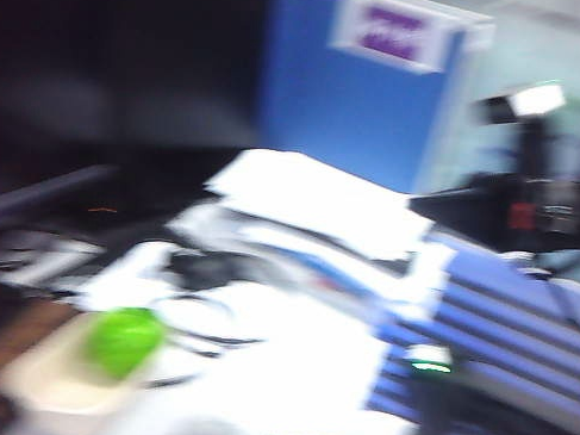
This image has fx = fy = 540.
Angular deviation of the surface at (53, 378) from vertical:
17 degrees
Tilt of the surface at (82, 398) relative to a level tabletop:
4 degrees
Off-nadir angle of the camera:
62 degrees
